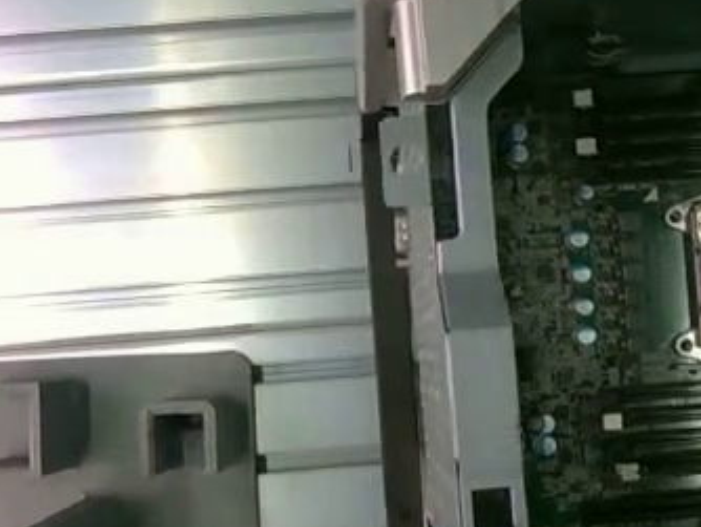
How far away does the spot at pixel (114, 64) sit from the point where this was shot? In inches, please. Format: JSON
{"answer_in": 15.2}
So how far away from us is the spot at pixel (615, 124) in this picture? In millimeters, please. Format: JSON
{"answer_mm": 362}
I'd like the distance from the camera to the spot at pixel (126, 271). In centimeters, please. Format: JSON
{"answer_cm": 37.5}
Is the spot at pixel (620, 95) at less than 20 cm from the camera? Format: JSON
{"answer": false}
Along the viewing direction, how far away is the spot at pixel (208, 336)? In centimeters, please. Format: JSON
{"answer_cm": 37.2}
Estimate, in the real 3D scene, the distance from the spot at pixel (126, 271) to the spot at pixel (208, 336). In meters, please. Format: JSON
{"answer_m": 0.047}
